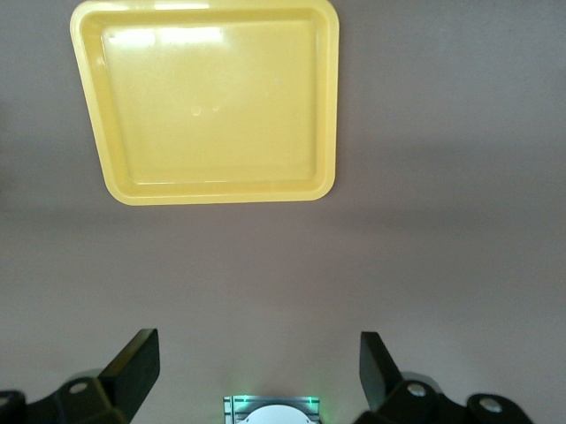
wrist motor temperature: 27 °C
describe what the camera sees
An empty yellow tray sits on a plain grey surface, with two black gripper fingers and a white rounded part with greenish lights at the bottom edge.
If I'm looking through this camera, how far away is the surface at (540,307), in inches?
24.2 inches
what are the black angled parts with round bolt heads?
the gripper's fingers
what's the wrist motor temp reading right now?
The wrist motor is at 27 °C.
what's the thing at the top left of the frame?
a yellow tray
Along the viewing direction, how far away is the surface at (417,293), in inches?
23.7 inches
